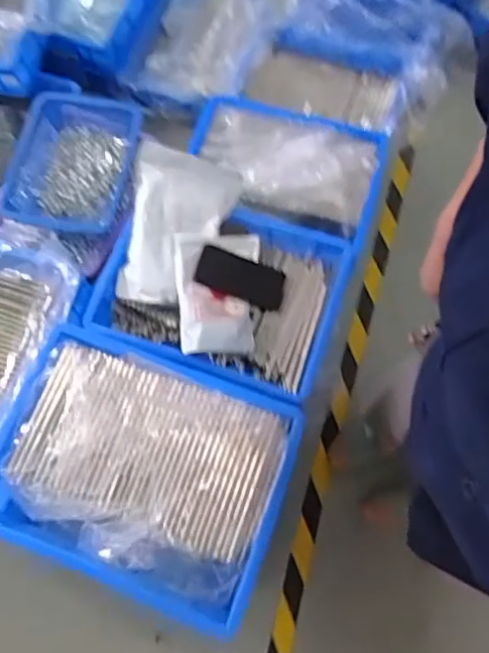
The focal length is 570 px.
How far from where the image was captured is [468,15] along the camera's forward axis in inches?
61.02

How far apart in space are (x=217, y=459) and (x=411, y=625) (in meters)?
0.74

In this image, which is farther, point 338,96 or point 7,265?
point 338,96

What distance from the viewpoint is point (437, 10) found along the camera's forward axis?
1.53 m

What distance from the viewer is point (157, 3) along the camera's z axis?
161.4 centimetres

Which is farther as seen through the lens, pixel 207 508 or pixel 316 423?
pixel 316 423

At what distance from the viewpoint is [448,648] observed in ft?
4.13

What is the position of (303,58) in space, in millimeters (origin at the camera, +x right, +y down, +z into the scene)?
(147, -674, 1382)

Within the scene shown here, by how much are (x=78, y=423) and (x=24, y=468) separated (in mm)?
98

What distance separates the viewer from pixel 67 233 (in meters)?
1.14

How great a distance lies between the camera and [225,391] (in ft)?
2.81

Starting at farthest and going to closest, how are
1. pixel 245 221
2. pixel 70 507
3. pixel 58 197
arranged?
pixel 58 197, pixel 245 221, pixel 70 507

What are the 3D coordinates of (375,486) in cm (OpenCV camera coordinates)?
(28.4, 34.5, 127.7)

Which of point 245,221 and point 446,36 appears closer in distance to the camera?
point 245,221

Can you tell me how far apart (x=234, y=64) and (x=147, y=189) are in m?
0.50

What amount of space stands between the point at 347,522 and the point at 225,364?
1.711 ft

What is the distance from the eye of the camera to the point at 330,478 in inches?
51.88

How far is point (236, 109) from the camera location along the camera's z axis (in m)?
1.25

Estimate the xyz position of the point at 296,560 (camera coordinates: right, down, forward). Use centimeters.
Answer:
(11.3, 50.9, 130.1)

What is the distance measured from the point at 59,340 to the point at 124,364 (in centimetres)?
10.7

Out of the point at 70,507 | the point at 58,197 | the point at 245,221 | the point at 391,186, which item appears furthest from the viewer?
the point at 391,186

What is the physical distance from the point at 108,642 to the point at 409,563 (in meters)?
0.75

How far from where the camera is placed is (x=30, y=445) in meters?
0.84
